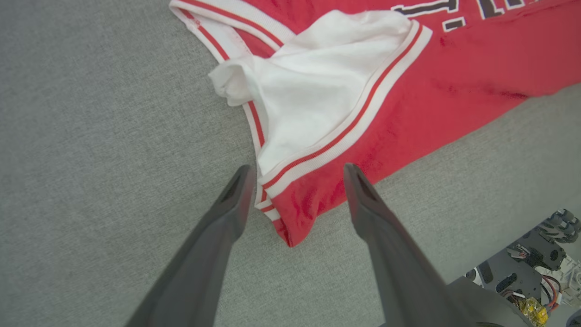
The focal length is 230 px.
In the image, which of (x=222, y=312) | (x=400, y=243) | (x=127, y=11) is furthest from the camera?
(x=222, y=312)

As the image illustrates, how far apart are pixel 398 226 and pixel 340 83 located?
10.4cm

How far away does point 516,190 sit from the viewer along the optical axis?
0.195 m

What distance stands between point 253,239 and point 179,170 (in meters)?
0.069

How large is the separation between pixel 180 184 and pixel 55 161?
8.1 cm

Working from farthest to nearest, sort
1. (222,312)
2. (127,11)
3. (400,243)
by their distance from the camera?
(222,312) → (127,11) → (400,243)

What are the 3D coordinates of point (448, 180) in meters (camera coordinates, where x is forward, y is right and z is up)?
(0.180, 0.127, -0.014)

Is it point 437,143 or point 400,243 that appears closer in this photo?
point 400,243

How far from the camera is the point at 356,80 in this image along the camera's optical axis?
15.2cm

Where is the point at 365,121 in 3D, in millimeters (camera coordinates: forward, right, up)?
(157, 53, 30)

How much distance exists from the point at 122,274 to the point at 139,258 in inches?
0.66

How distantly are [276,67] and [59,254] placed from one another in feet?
0.625

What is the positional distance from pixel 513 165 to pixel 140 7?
0.312m

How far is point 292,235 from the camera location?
159mm

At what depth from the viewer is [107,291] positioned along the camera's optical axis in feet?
0.499

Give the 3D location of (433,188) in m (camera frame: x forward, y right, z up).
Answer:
(0.178, 0.113, -0.020)

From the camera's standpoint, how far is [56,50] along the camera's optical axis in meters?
0.133

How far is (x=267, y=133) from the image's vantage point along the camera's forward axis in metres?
0.150

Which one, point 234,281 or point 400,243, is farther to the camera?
point 234,281

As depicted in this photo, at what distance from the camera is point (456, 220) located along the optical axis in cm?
18.8

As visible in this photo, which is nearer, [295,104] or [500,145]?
[295,104]

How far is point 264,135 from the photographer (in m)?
0.152

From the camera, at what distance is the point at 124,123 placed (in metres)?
0.142
